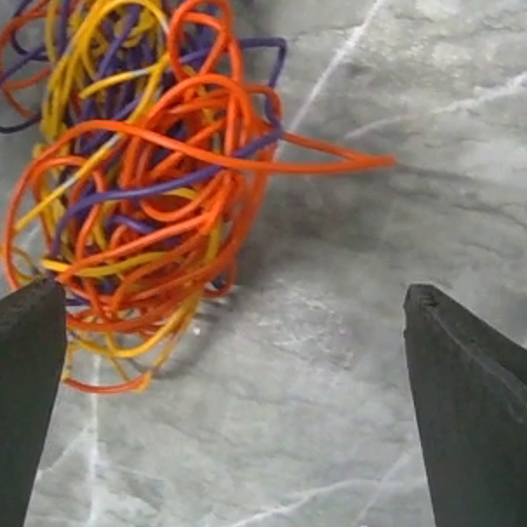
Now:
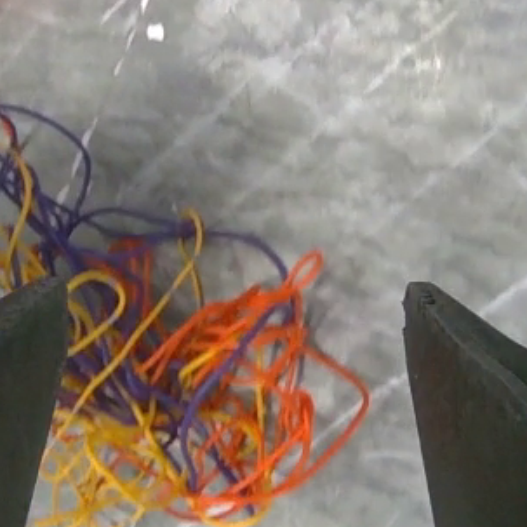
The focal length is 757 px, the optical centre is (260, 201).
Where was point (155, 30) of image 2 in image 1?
out of view
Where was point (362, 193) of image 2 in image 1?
out of view
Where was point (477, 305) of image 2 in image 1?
out of view
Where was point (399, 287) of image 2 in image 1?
out of view
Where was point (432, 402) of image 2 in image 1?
on the gripper
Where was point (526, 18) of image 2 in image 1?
out of view
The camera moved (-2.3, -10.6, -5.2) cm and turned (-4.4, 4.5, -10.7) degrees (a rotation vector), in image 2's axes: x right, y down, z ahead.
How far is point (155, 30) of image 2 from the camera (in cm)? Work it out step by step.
In image 1: out of view, so can't triangulate
Depth by eye ~ 26.0 cm
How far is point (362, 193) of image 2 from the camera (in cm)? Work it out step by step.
In image 1: out of view, so can't triangulate
Depth by eye ~ 23.4 cm
